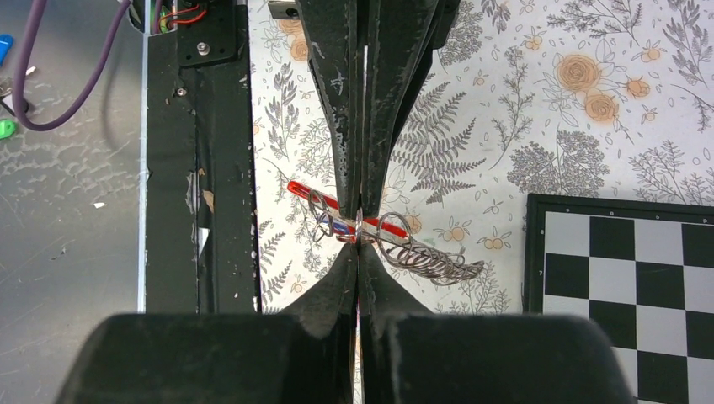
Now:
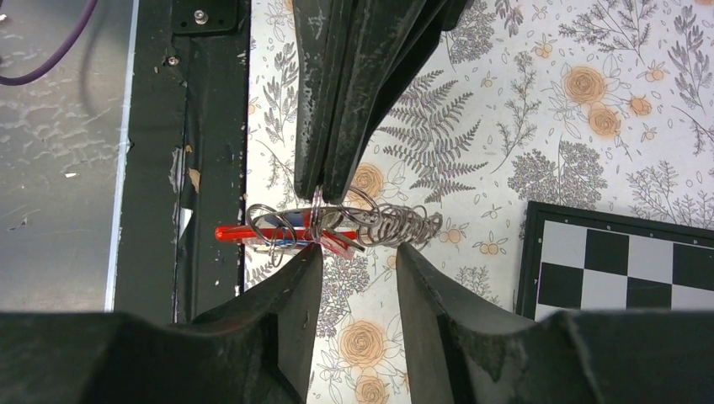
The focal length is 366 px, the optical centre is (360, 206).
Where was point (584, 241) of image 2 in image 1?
[588, 228]
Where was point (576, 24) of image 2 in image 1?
[565, 13]
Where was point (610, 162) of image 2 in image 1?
[611, 147]
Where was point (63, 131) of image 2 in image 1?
[90, 166]
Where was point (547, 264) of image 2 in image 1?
[552, 255]
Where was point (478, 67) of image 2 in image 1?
[469, 67]
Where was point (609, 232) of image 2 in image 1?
[612, 218]
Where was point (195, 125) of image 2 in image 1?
[206, 150]
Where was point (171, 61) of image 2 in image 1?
[180, 92]
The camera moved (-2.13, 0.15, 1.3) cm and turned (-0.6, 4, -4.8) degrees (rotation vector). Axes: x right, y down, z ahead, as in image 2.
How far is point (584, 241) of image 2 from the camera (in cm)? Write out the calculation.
Same point in image 1: (588, 228)
Lens distortion: small
Without the rotation = (588, 228) rotated by (0.6, -4, 4.8) degrees = (551, 241)
Disparity in x = 551 - 584 = -33 px
Pixels from centre = 551 - 360 = 191 px
Depth = (focal length * move right - pixels from centre * move ahead) / disparity = (366 * (-2.13) - 191 * 1.3) / (-33) = (-779.58 - 248.3) / (-33) = -1027.88 / (-33) = 31.1 cm
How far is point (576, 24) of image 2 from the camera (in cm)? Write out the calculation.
Same point in image 1: (565, 13)
Lens distortion: small
Without the rotation = (565, 13) rotated by (0.6, -4, 4.8) degrees = (548, 32)
Disparity in x = 548 - 576 = -28 px
Pixels from centre = 548 - 360 = 188 px
Depth = (focal length * move right - pixels from centre * move ahead) / disparity = (366 * (-2.13) - 188 * 1.3) / (-28) = (-779.58 - 244.4) / (-28) = -1023.98 / (-28) = 36.6 cm
